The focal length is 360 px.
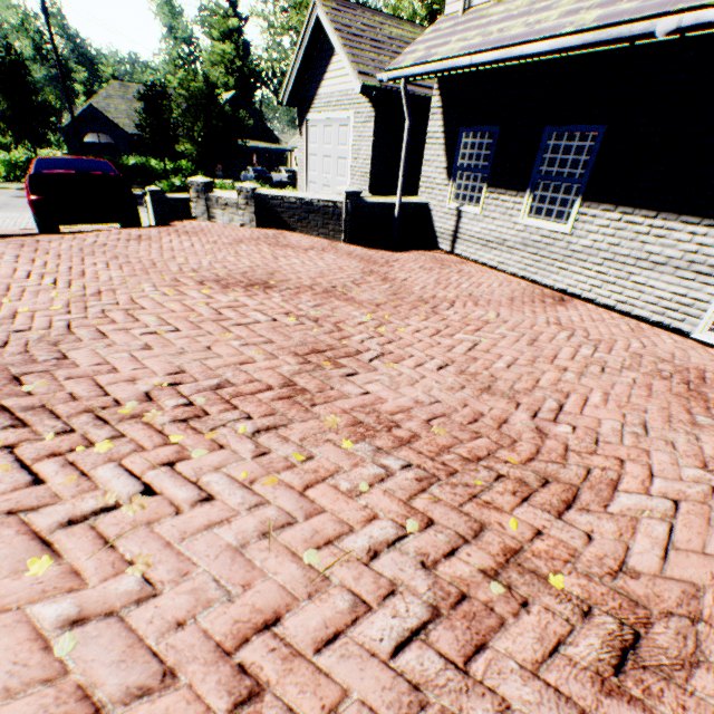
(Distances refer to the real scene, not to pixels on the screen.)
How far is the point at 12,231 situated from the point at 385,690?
657 inches

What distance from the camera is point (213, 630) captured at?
1.53 meters

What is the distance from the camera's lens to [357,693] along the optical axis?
4.63ft

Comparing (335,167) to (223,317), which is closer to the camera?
(223,317)

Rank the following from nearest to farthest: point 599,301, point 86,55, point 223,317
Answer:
point 223,317, point 599,301, point 86,55

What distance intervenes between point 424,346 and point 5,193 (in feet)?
90.8

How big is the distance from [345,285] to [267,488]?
4.00 metres

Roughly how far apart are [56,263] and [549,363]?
269 inches

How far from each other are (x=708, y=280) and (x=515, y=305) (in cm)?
242

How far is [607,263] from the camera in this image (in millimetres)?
5871

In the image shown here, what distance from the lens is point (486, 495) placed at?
2.35 metres

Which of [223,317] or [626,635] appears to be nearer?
[626,635]

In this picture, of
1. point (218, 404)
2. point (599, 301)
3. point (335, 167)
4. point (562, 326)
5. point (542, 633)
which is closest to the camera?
point (542, 633)

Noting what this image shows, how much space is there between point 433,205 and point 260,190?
4119 millimetres

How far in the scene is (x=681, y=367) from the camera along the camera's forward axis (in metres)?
4.38

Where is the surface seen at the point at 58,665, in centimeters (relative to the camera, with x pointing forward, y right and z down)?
(137, -115, 119)

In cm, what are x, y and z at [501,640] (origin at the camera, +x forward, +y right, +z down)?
(163, 66, 130)

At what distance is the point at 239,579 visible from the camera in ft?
5.64

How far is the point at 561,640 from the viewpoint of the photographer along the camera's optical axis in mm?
1663

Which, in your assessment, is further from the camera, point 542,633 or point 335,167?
point 335,167

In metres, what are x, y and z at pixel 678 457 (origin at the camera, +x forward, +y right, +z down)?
(2.90, 2.61, 0.82)

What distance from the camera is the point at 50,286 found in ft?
14.5

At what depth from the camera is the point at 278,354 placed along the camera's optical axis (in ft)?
11.7
